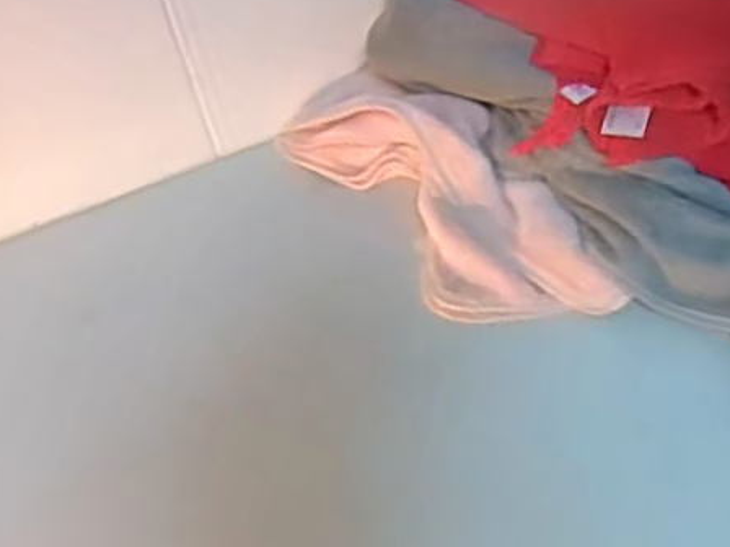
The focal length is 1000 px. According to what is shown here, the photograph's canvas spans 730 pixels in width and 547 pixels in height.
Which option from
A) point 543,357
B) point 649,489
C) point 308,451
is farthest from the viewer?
point 308,451

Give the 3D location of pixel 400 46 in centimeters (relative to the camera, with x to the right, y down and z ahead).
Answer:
(2.7, -16.8, 72.8)

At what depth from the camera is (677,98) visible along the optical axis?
0.604 metres

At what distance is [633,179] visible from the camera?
65.1cm

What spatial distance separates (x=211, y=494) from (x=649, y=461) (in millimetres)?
329

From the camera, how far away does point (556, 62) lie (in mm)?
648

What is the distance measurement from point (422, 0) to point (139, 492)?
16.15 inches

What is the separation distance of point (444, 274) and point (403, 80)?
0.508 feet

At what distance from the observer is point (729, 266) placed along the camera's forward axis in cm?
63.4

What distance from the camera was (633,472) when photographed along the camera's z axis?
58.3cm

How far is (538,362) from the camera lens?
2.112 ft

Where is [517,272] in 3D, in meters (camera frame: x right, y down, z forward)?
(0.104, -0.001, 0.675)

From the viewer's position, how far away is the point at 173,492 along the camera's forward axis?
29.79 inches

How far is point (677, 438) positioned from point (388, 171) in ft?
0.975

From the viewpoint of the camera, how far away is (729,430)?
591 millimetres

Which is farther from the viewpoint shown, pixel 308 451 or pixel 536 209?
pixel 308 451

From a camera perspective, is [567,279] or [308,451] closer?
[567,279]

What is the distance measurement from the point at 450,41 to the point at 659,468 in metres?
0.321

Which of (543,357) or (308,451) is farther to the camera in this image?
(308,451)

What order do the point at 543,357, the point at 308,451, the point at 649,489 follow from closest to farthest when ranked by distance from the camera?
the point at 649,489, the point at 543,357, the point at 308,451

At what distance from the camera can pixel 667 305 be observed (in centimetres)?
64.4

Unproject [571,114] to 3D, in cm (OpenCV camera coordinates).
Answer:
(13.6, -10.5, 64.6)

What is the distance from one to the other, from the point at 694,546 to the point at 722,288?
17.1 centimetres
